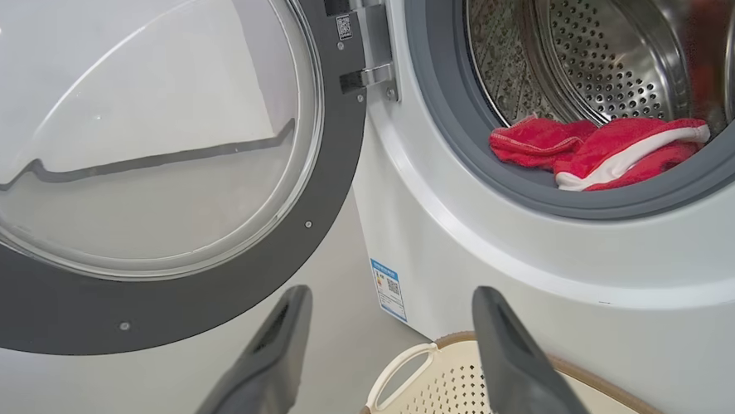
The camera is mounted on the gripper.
Between the steel drum at x=593, y=41 and the spot at pixel x=662, y=237, the one that comes first in depth is the spot at pixel x=662, y=237.
Judging by eye, the spot at pixel x=611, y=223 is 0.356m from the camera.
The front-to-back separation from the spot at pixel x=179, y=7 back to the spot at pixel x=682, y=27 is 0.188m.
